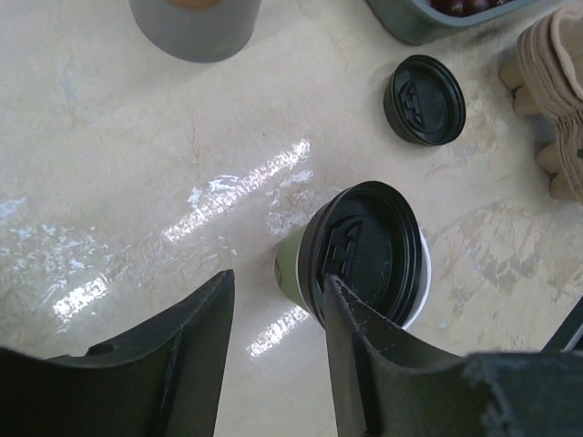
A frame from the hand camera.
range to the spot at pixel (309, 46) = 34 cm
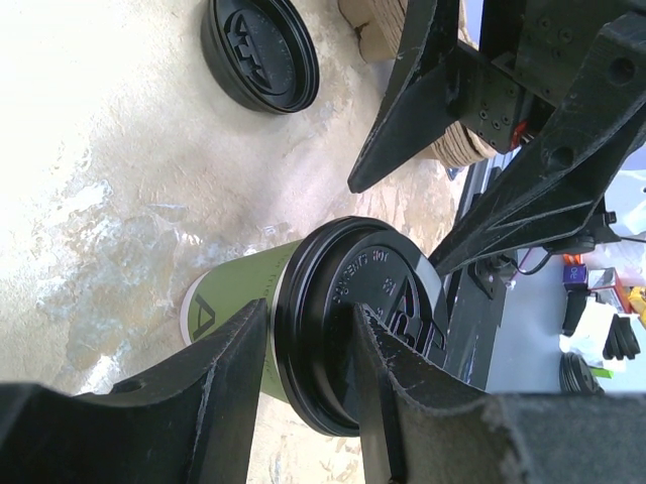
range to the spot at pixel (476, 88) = 20 cm
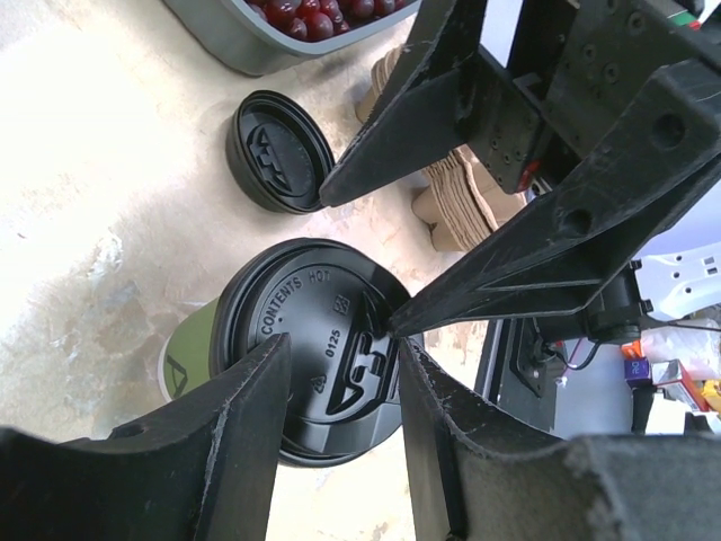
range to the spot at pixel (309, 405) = 16 cm
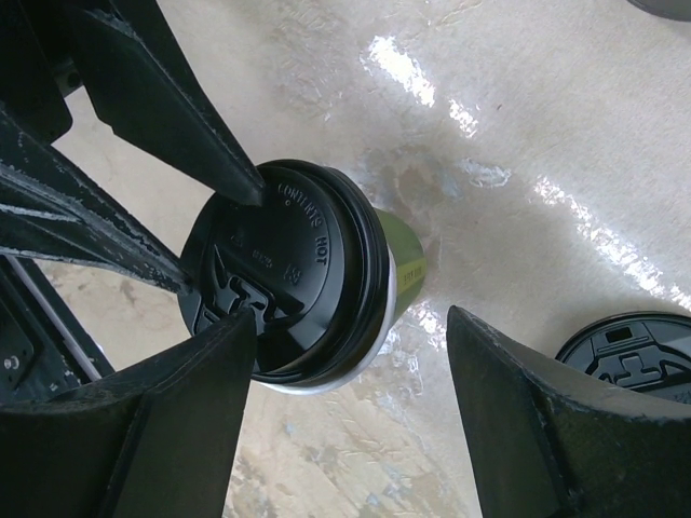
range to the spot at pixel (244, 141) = 30 cm
